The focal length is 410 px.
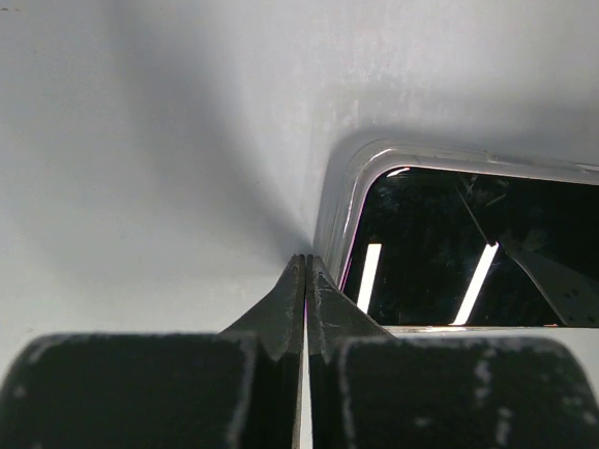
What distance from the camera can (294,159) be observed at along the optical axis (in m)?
0.133

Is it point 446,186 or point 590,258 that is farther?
point 590,258

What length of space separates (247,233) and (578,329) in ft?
0.561

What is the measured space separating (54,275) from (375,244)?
0.362 feet

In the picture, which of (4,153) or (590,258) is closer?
(4,153)

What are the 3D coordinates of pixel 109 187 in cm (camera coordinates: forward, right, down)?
(12.7, -6.0, -1.2)

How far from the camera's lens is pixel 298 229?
145 millimetres

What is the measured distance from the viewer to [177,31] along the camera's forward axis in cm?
11.0

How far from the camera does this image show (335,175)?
0.451 feet

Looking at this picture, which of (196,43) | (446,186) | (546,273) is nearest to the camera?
(196,43)

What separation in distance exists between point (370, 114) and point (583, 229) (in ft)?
0.325

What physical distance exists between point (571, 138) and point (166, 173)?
0.478 ft

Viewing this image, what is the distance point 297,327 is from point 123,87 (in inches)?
3.31

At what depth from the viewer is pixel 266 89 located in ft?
0.397

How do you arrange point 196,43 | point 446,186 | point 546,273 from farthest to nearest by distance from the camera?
point 546,273
point 446,186
point 196,43

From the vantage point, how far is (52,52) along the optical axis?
0.108 m

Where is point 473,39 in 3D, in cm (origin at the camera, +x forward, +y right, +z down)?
(12.4, 5.5, -5.9)

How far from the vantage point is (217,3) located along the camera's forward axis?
109 mm

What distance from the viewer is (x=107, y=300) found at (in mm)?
145

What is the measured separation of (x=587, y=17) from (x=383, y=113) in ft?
0.243

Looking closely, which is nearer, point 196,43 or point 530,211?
point 196,43

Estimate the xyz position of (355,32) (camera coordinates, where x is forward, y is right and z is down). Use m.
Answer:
(0.118, 0.017, -0.057)

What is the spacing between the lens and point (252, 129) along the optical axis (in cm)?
12.6
